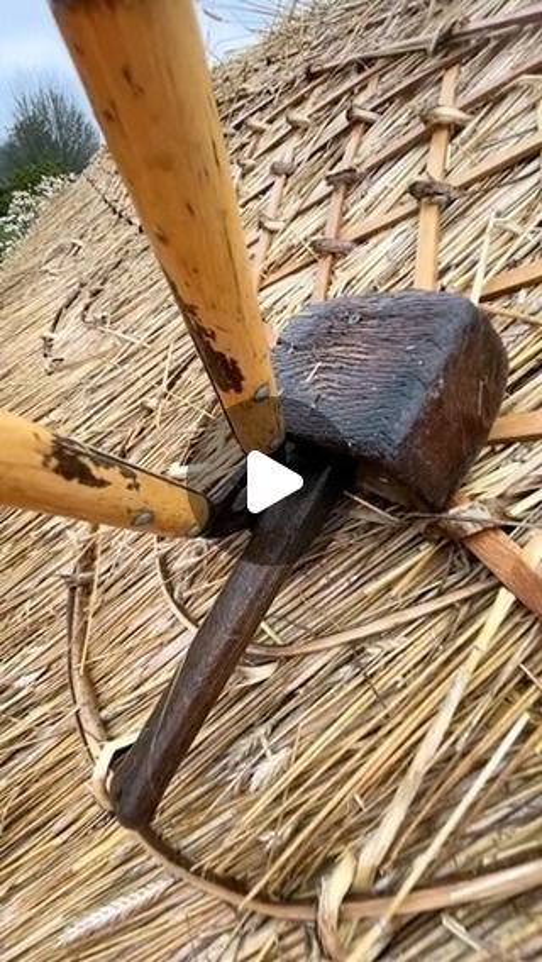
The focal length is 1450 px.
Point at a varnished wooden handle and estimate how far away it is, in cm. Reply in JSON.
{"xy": [221, 644], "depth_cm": 76.2}
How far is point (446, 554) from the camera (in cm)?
77.8
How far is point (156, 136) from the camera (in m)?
0.562
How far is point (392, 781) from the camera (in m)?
0.723
